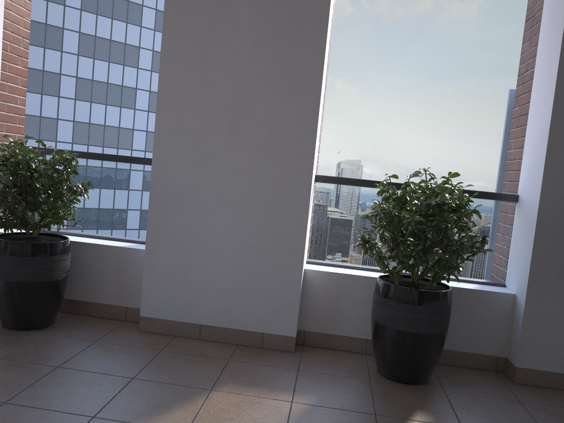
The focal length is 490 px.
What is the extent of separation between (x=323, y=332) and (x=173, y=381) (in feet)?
3.49

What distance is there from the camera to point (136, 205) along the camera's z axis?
135 inches

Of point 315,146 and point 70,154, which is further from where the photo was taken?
point 70,154

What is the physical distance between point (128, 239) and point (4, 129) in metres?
1.25

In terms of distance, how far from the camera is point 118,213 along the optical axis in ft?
11.3

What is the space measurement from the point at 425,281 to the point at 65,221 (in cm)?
250

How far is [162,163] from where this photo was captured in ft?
9.91

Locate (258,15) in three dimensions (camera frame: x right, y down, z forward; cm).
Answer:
(-14, -116, 289)

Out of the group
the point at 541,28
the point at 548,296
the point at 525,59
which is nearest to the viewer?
the point at 548,296

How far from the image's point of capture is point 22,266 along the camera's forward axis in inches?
111

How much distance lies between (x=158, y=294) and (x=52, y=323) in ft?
2.25

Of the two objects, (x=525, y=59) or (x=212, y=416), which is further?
(x=525, y=59)

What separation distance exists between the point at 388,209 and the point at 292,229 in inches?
24.0

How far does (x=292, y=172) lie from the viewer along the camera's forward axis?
2.93 m

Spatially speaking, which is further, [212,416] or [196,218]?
[196,218]

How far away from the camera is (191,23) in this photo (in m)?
2.94

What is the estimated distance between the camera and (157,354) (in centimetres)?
277

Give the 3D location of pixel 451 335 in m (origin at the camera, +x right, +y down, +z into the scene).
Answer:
(1.05, 0.77, 3.04)

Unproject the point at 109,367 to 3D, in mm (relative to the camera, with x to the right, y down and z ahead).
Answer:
(-899, 810, 2543)

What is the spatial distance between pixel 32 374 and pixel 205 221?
48.1 inches

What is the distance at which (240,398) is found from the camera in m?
2.34

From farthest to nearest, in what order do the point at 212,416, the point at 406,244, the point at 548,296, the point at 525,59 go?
the point at 525,59 → the point at 548,296 → the point at 406,244 → the point at 212,416

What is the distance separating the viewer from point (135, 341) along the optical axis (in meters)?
2.94
